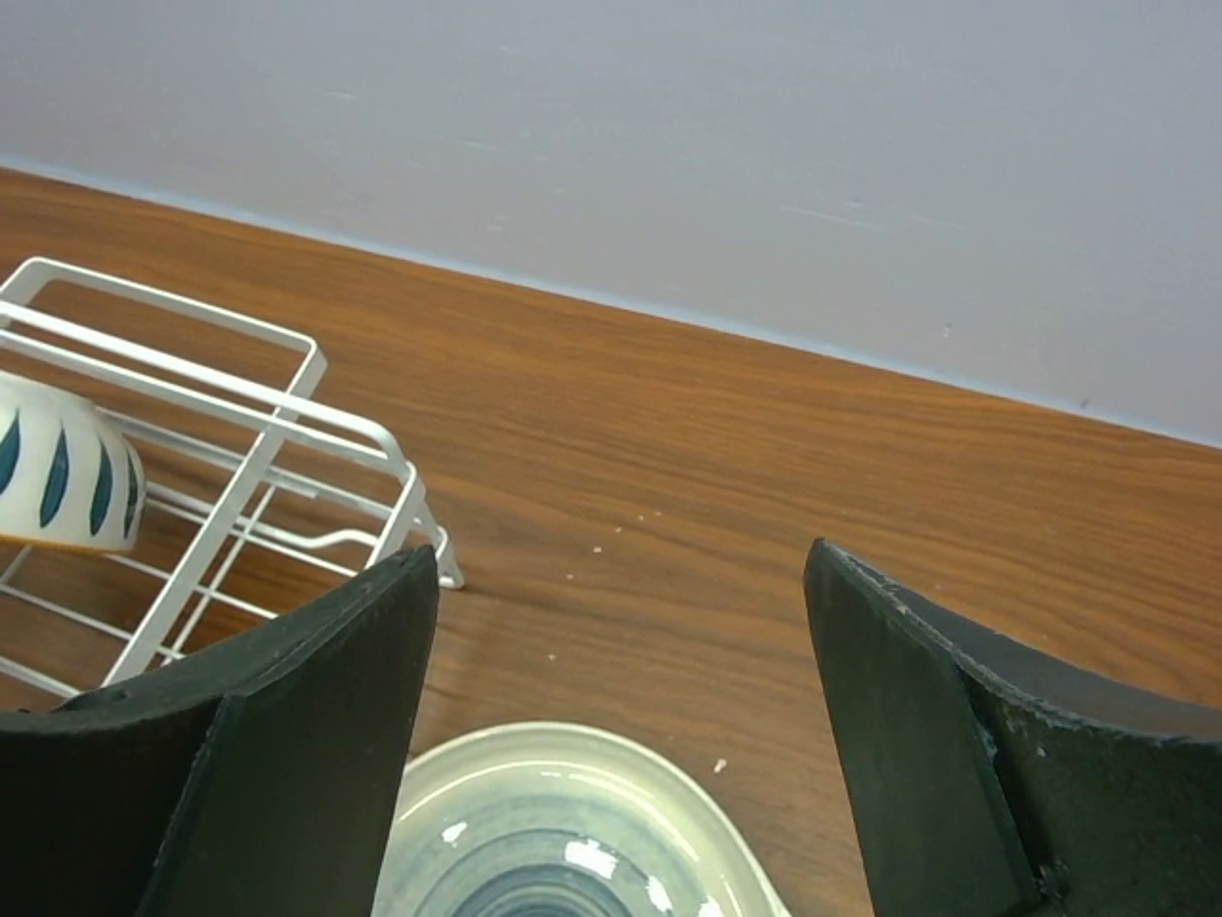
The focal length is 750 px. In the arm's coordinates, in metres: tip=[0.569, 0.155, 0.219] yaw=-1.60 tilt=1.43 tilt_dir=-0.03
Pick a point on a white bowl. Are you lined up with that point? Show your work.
White bowl: pixel (69, 469)
Going straight down, the gripper lands at: (626, 743)
Offset right in the image: about -0.182 m
Offset up in the image: about 0.064 m
Image right, in the arm's axes = (cos(yaw), sin(yaw)) = (cos(-1.60), sin(-1.60)) = (-0.029, -1.000)
Image up, in the arm's axes = (-sin(yaw), cos(yaw)) = (1.000, -0.029)
Move = offset right * image right + offset up * image up = -0.182 * (-0.029, -1.000) + 0.064 * (1.000, -0.029) = (0.069, 0.180) m
New position = tip + move = (0.569, 0.155) + (0.069, 0.180) = (0.638, 0.335) m
Length of the move = sqrt(0.069^2 + 0.180^2) = 0.193 m
Lined up (within 0.02 m)? 0.193 >= 0.02, so no
